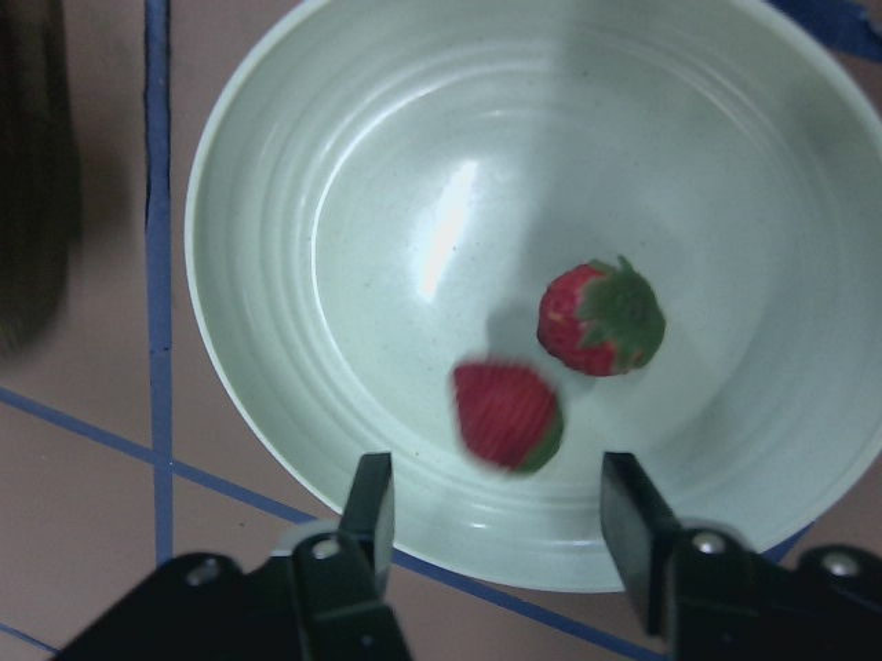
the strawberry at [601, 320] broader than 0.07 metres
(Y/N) N.
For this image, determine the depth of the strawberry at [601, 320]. Looks like 170 millimetres.
